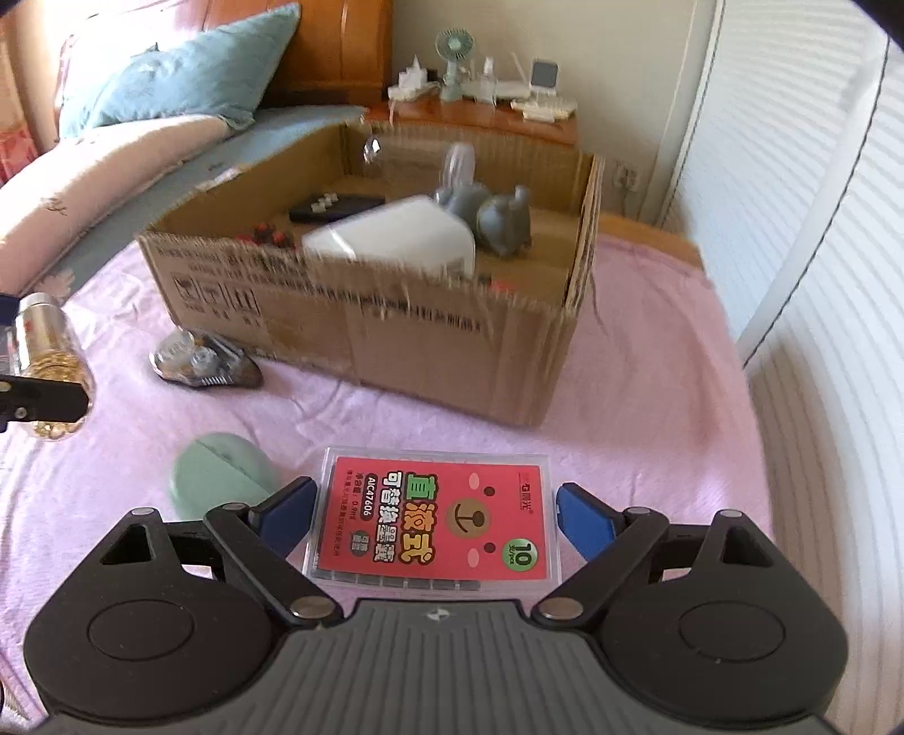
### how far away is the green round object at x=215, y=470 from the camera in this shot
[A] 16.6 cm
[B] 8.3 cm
[A] 16.6 cm

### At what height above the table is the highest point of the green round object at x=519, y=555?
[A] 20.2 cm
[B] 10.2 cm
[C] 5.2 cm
[C] 5.2 cm

